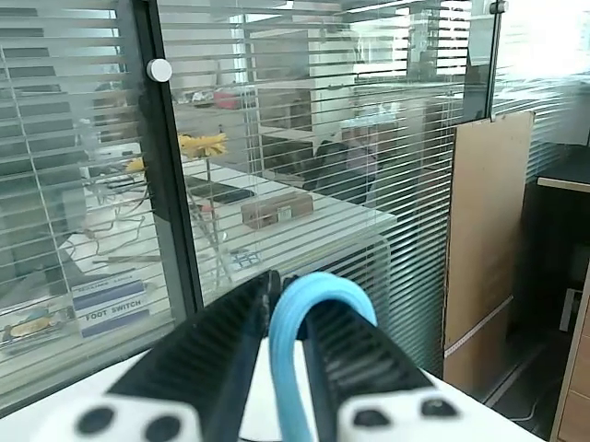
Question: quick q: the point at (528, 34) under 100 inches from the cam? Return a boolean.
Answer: true

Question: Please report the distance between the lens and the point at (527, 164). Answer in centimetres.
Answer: 156 centimetres or so.

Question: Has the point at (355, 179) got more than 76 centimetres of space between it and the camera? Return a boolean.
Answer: true

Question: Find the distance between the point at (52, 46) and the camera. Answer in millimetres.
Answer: 561 millimetres, roughly.

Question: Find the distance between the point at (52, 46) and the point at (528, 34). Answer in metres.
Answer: About 1.42 metres apart.

